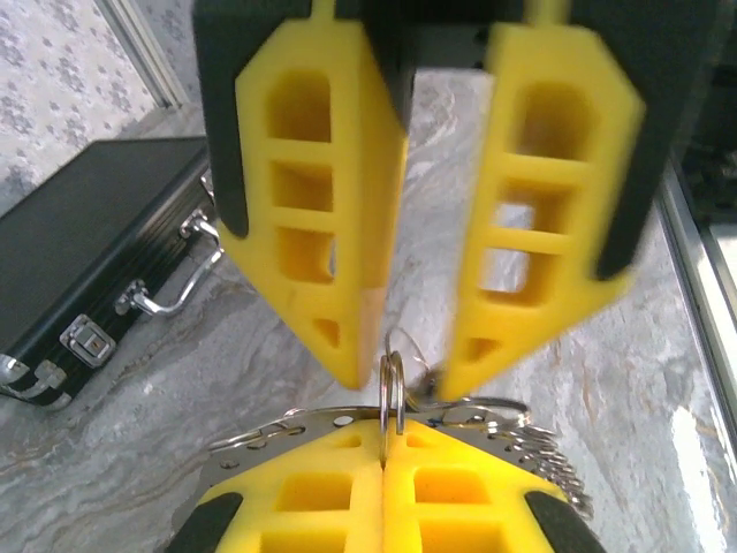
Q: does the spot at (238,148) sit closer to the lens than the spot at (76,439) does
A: Yes.
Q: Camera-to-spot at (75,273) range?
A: 36.0 centimeters.
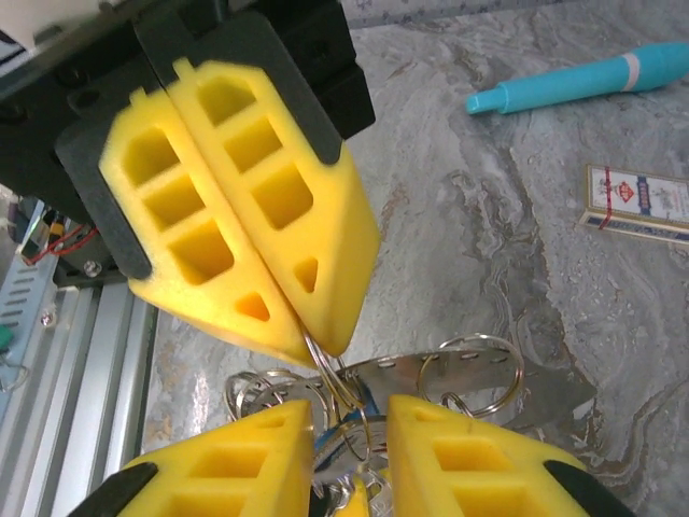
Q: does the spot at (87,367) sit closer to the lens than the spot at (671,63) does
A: Yes.
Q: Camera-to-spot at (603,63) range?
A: 43.5 centimeters.
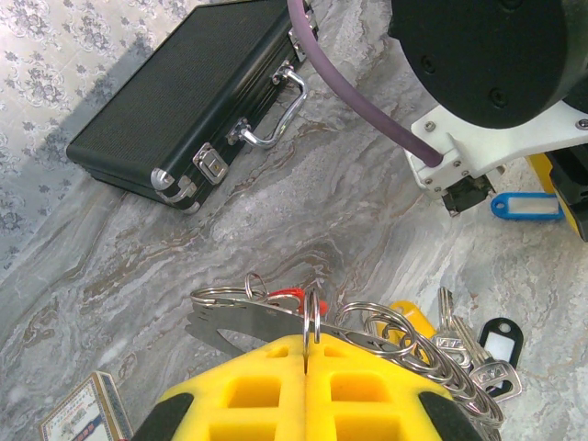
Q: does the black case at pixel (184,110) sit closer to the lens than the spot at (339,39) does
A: Yes.
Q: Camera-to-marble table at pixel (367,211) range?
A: 30.4 centimeters.
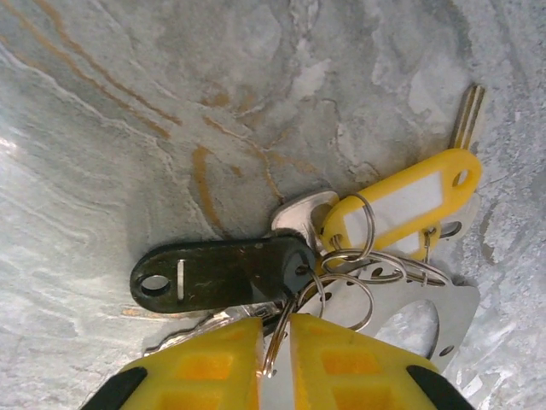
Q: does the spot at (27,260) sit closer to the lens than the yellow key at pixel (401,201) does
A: Yes.
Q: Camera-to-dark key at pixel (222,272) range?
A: 8.7 centimeters.
